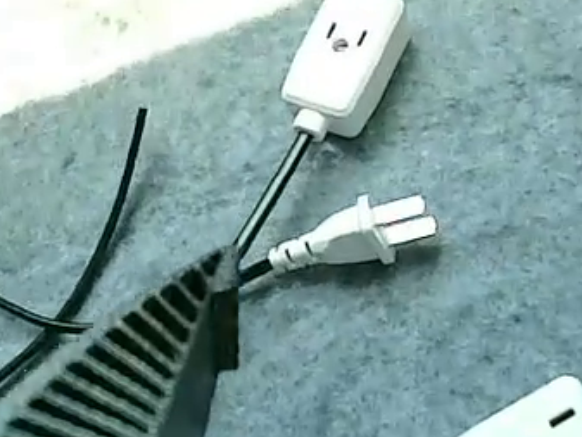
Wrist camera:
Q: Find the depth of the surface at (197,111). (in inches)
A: 11.7 inches.
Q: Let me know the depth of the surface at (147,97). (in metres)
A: 0.308 metres.
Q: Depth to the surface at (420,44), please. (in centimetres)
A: 28.0 centimetres.
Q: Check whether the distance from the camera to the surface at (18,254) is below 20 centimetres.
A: No.
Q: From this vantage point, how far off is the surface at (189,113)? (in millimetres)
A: 299 millimetres.
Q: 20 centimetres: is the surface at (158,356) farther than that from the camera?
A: No.
